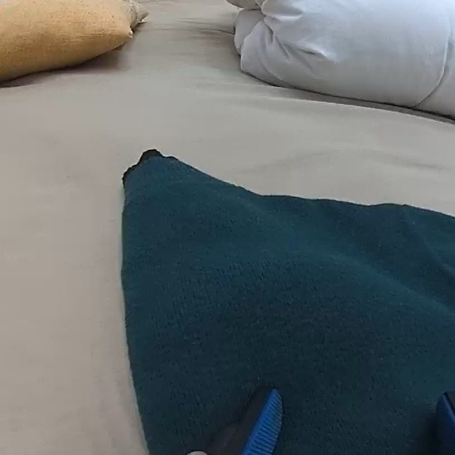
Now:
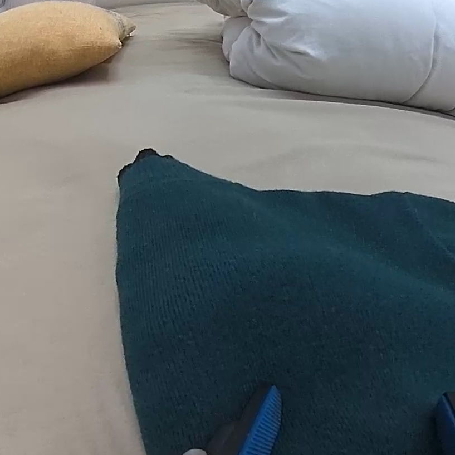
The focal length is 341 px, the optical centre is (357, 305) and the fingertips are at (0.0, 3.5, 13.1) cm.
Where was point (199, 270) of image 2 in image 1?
[204, 273]
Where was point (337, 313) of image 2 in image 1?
[340, 317]
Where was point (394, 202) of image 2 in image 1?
[392, 214]
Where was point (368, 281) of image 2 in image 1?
[368, 288]
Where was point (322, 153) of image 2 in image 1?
[328, 158]
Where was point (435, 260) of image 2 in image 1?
[431, 271]
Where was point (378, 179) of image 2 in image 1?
[381, 185]
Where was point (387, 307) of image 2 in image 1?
[386, 313]
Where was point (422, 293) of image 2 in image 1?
[418, 307]
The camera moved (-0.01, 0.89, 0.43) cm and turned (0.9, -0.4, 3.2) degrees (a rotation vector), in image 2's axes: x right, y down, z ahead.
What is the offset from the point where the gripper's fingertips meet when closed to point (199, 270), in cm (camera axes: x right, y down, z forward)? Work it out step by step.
In image 1: (204, 273)
Lens distortion: too large to triangulate
Depth ≈ 14.1 cm
Right of the camera ≈ -7.1 cm
Down from the camera ≈ -1.6 cm
Offset = (right, down, depth) - fingertips = (-7.1, -1.6, 14.1) - (0.0, 3.5, 13.1) = (-7.1, -5.1, 1.0) cm
Between the fingers? no
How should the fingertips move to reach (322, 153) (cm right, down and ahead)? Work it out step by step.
In image 1: (328, 158)
Lens distortion: too large to triangulate
Depth ≈ 25.2 cm
Right of the camera ≈ -2.8 cm
Down from the camera ≈ -12.1 cm
Offset = (right, down, depth) - fingertips = (-2.8, -12.1, 25.2) - (0.0, 3.5, 13.1) = (-2.8, -15.6, 12.1) cm
Between the fingers? no
